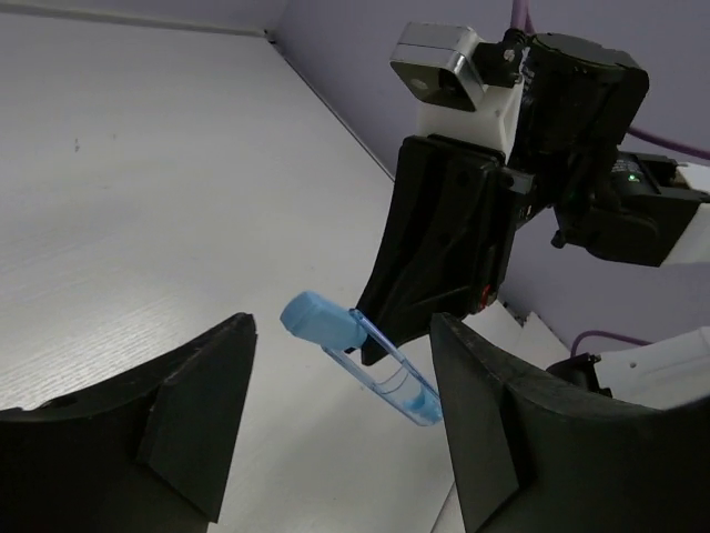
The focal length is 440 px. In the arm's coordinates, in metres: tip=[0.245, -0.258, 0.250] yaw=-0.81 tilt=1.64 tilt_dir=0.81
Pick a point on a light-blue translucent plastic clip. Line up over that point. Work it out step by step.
Light-blue translucent plastic clip: at (314, 319)
Going straight down, the gripper lands at: (155, 502)
Gap right in the image ≈ 0.008 m
Gap up in the image ≈ 0.029 m
Image right, in the arm's axes = (cos(yaw), sin(yaw)) = (cos(-0.81), sin(-0.81)) = (0.689, -0.724)
Image up, in the arm's axes = (-sin(yaw), cos(yaw)) = (0.724, 0.689)
Move = gap right · image right + gap up · image up = 0.008 · (0.689, -0.724) + 0.029 · (0.724, 0.689) = (0.027, 0.014) m
Goal = tip + move = (0.245, -0.258) + (0.027, 0.014) = (0.272, -0.244) m
Distance to move = √(0.027² + 0.014²) = 0.030 m
Lined up before moving (within 0.02 m)? 0.030 ≥ 0.02, so no
